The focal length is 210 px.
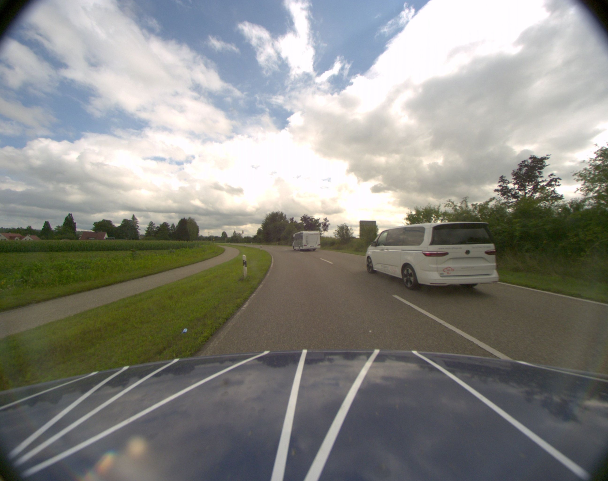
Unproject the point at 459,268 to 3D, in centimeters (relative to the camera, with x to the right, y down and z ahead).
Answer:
(303, 51, 419)

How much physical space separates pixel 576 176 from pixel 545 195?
191 cm

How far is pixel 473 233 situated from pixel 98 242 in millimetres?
67795

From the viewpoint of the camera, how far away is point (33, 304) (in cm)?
636

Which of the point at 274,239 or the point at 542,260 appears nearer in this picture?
the point at 542,260

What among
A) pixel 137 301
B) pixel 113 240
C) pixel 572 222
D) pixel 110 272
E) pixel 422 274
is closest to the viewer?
pixel 422 274

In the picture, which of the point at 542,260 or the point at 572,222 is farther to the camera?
the point at 572,222

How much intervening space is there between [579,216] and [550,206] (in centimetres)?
173

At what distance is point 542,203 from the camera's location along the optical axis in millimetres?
9442

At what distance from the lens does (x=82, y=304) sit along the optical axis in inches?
257

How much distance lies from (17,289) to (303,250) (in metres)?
25.1

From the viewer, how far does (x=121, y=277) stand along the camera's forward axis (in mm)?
10798

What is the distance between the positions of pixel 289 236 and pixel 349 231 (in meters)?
28.9

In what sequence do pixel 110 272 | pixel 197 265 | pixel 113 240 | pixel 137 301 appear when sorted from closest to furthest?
pixel 137 301 < pixel 110 272 < pixel 197 265 < pixel 113 240

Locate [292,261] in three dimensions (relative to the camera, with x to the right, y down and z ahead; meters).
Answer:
(-0.96, 1.47, 16.65)

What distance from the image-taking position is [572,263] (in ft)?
24.9

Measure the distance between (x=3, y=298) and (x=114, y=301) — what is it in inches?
149

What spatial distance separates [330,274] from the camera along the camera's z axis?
394 inches

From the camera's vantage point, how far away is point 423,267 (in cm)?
529

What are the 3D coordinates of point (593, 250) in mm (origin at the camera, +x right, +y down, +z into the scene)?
(10236, 288, 7582)

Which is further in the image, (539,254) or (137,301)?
(137,301)

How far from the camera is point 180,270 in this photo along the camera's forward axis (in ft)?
46.2

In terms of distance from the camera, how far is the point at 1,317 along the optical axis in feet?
18.3
